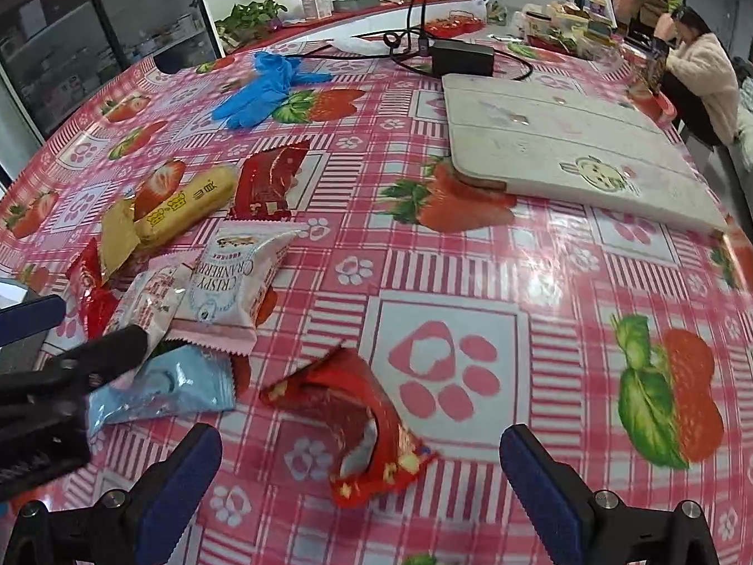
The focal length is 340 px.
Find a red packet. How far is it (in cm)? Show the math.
Location: (336, 390)
Edge pixels: (306, 366), (395, 491)
Apparent size = √((395 − 306)² + (491 − 366)²) = 153 px
True size ≈ 5.4 cm
Distance from the camera = focal length × true size ÷ apparent size = 340 × 5.4 ÷ 153 = 12.0 cm
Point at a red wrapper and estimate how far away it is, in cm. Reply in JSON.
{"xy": [268, 171], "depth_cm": 18.4}
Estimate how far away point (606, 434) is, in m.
0.12
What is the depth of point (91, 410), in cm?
14.1
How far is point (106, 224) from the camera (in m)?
0.21
